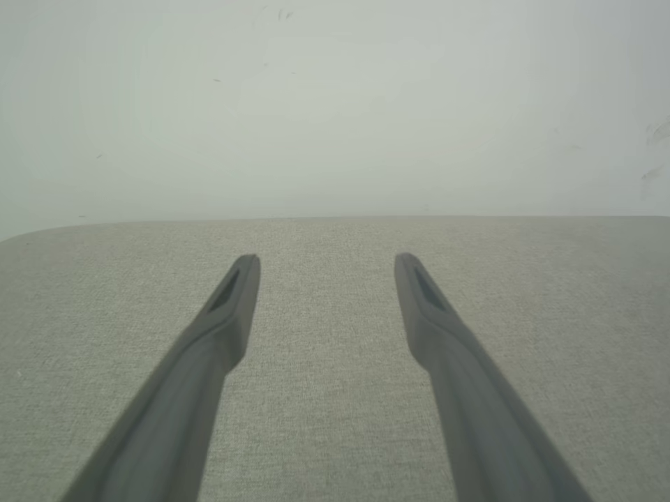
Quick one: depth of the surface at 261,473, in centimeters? 18.9 centimeters.
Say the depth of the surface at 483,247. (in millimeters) 401 millimeters.
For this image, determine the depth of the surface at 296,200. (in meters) 0.640 meters.
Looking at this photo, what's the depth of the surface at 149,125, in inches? 21.8 inches.
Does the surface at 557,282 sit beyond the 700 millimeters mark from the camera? Nope.
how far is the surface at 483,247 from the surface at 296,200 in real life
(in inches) 14.0 inches.
